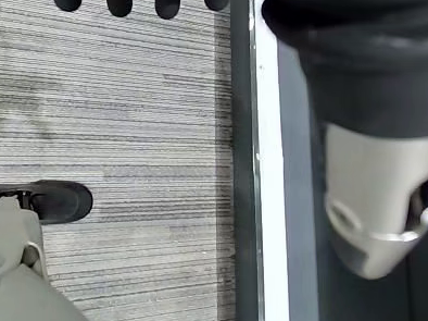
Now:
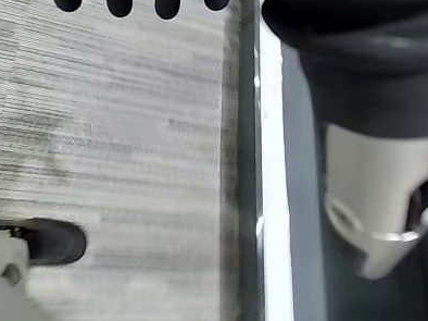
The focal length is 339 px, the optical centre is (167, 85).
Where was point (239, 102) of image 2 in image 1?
[232, 52]
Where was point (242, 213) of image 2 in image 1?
[238, 159]
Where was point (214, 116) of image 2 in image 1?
[208, 69]
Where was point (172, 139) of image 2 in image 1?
[167, 95]
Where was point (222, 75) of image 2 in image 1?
[214, 25]
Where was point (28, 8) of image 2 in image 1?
out of view
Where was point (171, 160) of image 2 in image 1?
[167, 115]
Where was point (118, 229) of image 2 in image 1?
[122, 184]
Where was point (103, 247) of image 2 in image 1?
[108, 202]
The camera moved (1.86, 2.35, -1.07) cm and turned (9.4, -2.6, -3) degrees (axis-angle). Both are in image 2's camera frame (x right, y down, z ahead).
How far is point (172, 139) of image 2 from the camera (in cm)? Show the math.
Match in image 1: (167, 95)
Lens distortion: small
Corrected for the turn = (167, 95) rotated by (-9.4, 2.6, 3) degrees = (181, 152)
Parallax in y = 152 - 139 = 13 px
Pixels from centre = 152 - 85 = 67 px
Depth = (focal length * move down - pixels from centre * move ahead) / parallax = (339 * 2.35 - 67 * (-1.07)) / 13 = (796.65 - (-71.69)) / 13 = 868.34 / 13 = 66.8 cm
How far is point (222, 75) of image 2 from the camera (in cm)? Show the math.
Match in image 1: (214, 25)
Lens distortion: small
Corrected for the turn = (214, 25) rotated by (-9.4, 2.6, 3) degrees = (231, 84)
Parallax in x = 231 - 222 = 9 px, too small to triangulate
Depth: about 76.4 cm
